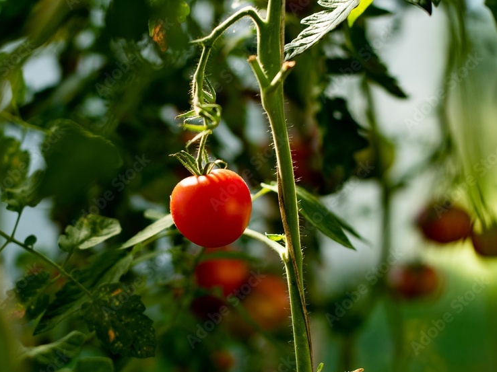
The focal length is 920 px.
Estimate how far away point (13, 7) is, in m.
0.96
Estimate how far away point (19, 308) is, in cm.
75.4
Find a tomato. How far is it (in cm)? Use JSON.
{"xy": [211, 208], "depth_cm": 67.4}
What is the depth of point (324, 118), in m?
0.89
